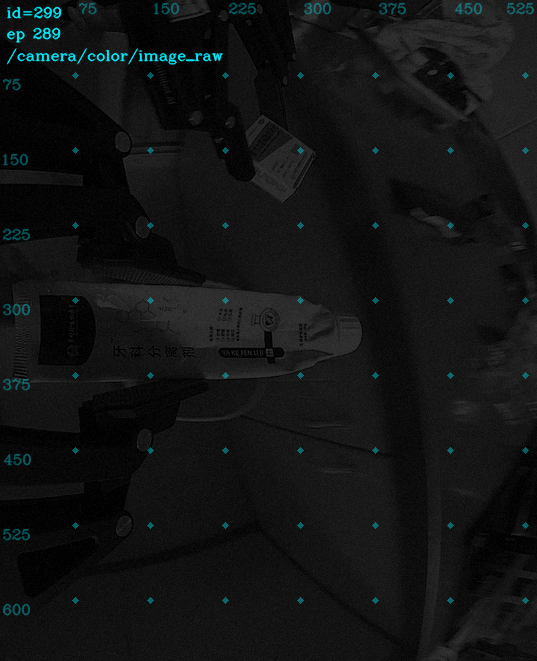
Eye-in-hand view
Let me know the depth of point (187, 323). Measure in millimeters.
Roughly 119mm.

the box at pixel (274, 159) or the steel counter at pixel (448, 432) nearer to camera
The box.

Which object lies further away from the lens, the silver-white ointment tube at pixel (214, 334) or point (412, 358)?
Point (412, 358).

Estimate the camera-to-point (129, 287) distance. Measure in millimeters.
Roughly 105mm.

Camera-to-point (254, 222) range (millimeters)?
Roughly 459mm.

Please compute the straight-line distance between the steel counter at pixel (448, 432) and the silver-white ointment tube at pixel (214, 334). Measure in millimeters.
Roughly 224mm.

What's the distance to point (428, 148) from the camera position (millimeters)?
Roughly 300mm.

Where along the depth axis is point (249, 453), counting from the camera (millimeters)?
Roughly 713mm.

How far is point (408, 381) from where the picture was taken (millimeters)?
Roughly 218mm.

